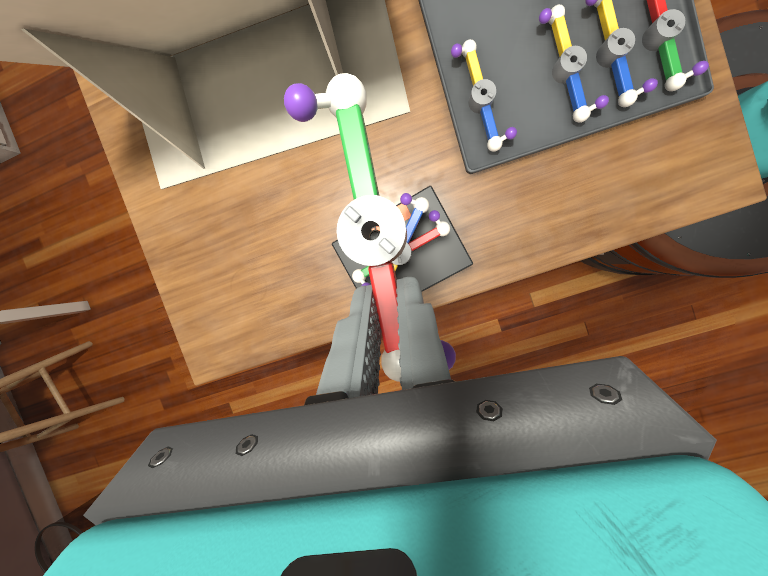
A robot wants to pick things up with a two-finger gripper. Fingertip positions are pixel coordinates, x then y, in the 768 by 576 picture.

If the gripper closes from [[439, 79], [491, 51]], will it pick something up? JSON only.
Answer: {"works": false, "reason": "off_balance"}

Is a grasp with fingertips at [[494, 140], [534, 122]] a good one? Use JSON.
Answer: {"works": false, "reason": "finger_hits_object"}

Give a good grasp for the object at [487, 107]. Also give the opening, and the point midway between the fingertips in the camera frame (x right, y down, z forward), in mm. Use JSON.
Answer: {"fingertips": [[462, 110], [499, 91]], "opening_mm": 55, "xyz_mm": [136, -262, 407]}

